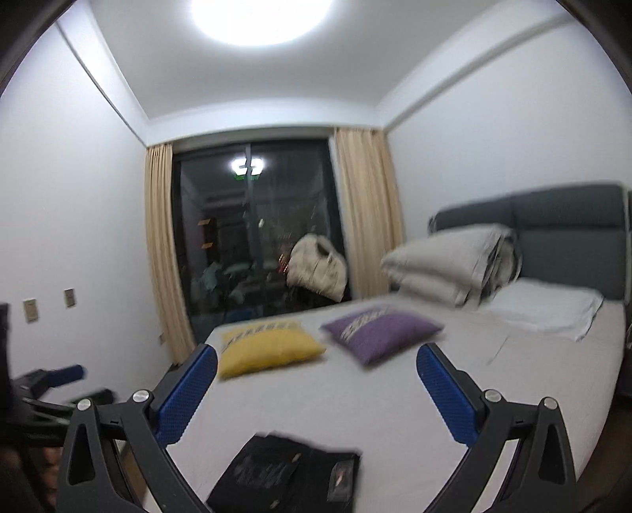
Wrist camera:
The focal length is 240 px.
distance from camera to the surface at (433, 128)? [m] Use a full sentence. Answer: The surface at (433, 128) is at a depth of 2.052 meters.
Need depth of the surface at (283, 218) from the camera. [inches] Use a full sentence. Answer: The surface at (283, 218) lies at roughly 125.4 inches from the camera.
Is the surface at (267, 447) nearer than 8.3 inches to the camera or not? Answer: no
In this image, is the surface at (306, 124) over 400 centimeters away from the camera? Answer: no
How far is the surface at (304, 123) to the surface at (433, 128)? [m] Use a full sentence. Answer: The surface at (304, 123) and the surface at (433, 128) are 1.550 meters apart.
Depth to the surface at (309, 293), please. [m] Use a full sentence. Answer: Measured from the camera, the surface at (309, 293) is 2.596 meters away.
